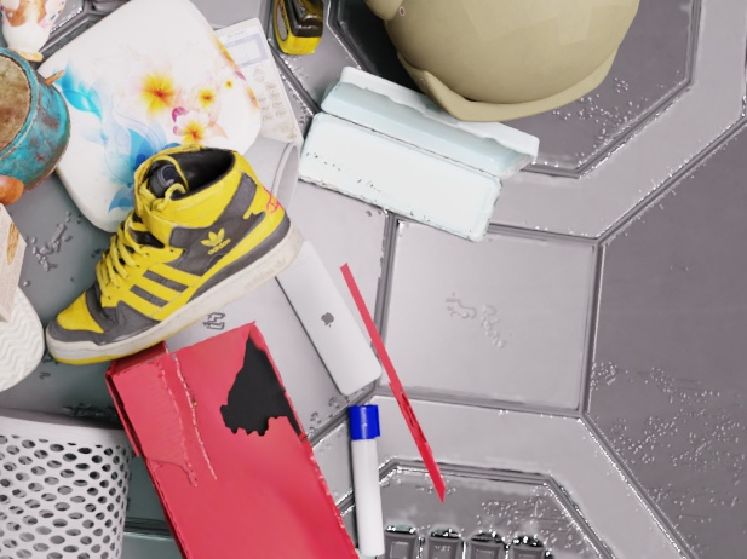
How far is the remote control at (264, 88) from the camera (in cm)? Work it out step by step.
Opposite edges: (237, 22), (288, 143)
Actual size across the line of sight ≈ 12.3 cm
Apparent size = √((288 - 237)² + (143 - 22)²) = 131 px
Focal length ≈ 1110 px
Depth = focal length · actual size / apparent size = 1110 · 12.3 / 131 = 104.2 cm
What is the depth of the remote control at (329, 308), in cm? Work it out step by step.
Opposite edges: (294, 258), (367, 386)
Actual size across the line of sight ≈ 13.8 cm
Apparent size = √((367 - 294)² + (386 - 258)²) = 147 px
Depth = focal length · actual size / apparent size = 1110 · 13.8 / 147 = 104.2 cm
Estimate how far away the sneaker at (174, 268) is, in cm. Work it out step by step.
Opposite edges: (46, 343), (284, 207)
Actual size across the line of sight ≈ 22.7 cm
Apparent size = √((284 - 46)² + (343 - 207)²) = 274 px
Depth = focal length · actual size / apparent size = 1110 · 22.7 / 274 = 92.0 cm
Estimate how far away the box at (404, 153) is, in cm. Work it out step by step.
Opposite edges: (312, 118), (500, 190)
Actual size across the line of sight ≈ 18.6 cm
Apparent size = √((500 - 312)² + (190 - 118)²) = 201 px
Depth = focal length · actual size / apparent size = 1110 · 18.6 / 201 = 102.7 cm
